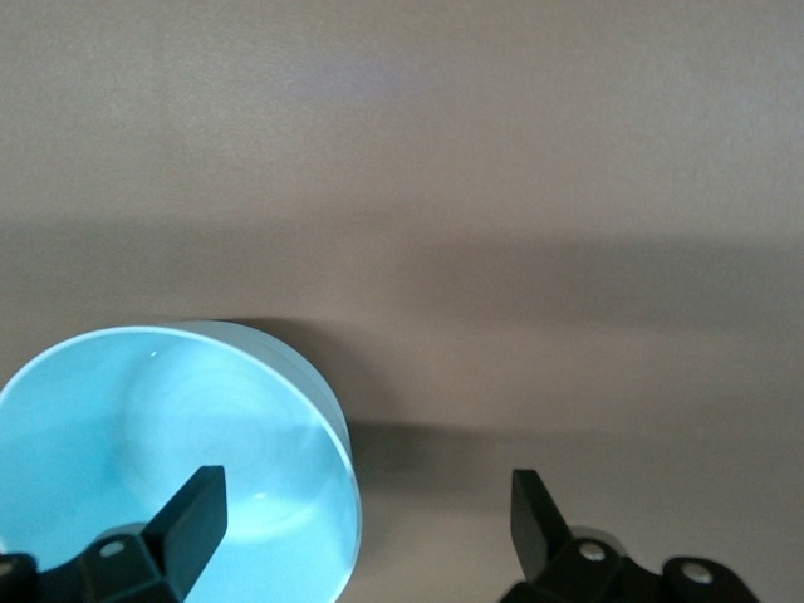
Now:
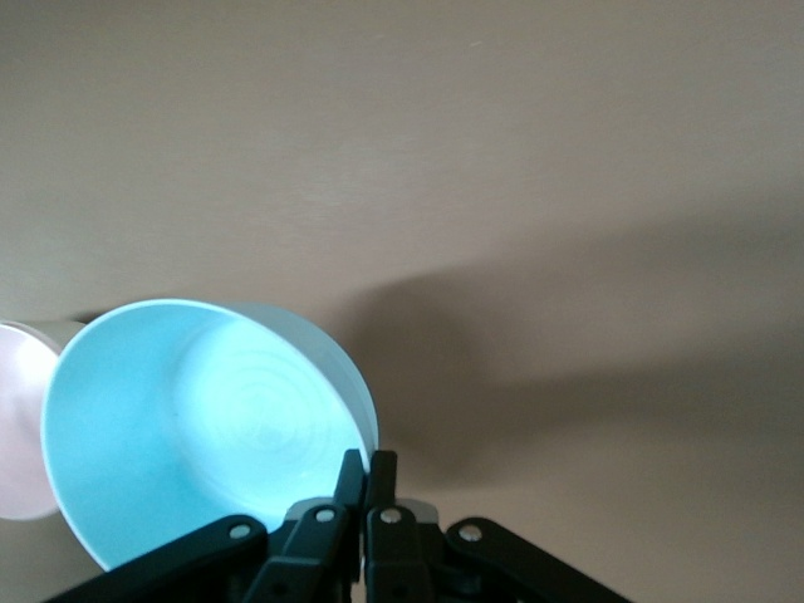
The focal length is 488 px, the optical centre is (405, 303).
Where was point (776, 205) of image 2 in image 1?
out of view
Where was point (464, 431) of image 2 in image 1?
out of view
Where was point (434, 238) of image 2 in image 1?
out of view
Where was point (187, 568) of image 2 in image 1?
on the gripper
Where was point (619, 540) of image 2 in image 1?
out of view
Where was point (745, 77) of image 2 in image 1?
out of view
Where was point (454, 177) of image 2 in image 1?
out of view
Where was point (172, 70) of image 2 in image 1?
out of view
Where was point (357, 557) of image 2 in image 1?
on the gripper
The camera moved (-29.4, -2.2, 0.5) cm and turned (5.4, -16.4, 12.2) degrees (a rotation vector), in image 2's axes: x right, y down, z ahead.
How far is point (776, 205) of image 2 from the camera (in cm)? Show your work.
Match in image 1: out of view, so can't triangulate
Depth by eye ≈ 20.4 cm
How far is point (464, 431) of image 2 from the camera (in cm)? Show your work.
Match in image 1: out of view, so can't triangulate
Depth by eye ≈ 26.5 cm
